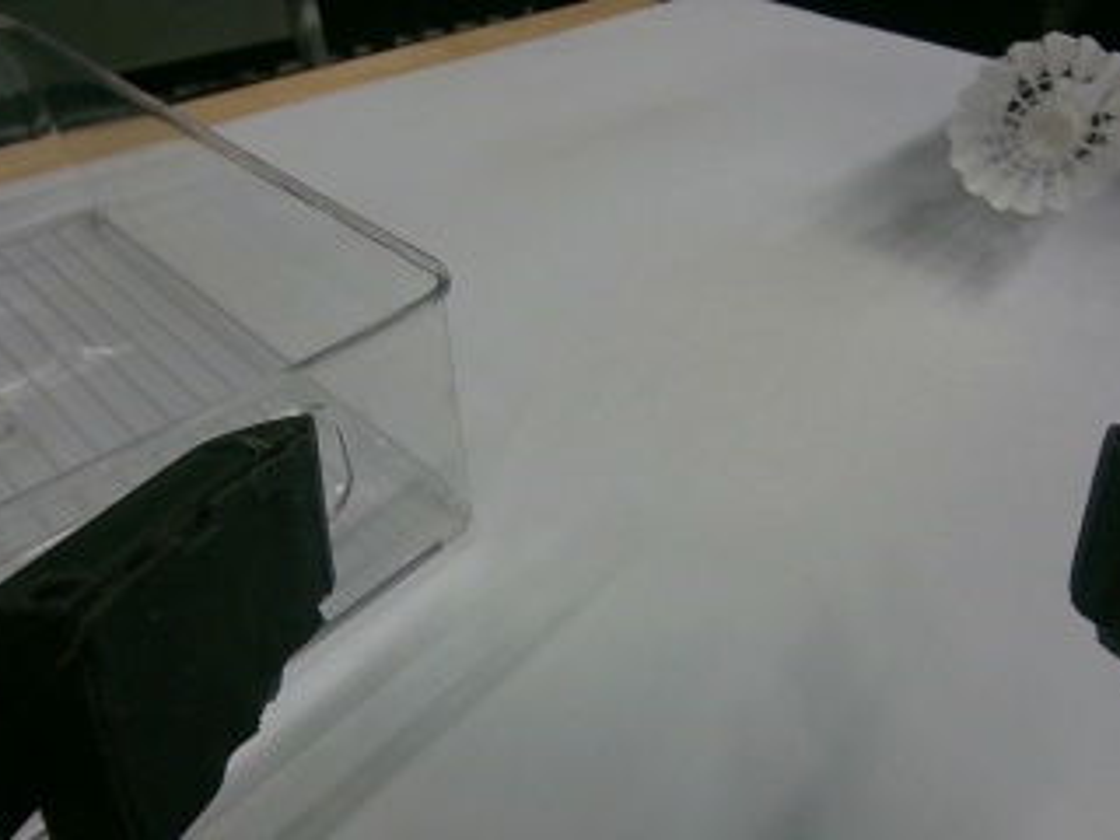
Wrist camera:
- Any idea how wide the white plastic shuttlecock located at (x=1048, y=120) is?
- 6.5 centimeters
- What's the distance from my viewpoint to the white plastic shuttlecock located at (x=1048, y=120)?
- 29.6 centimeters
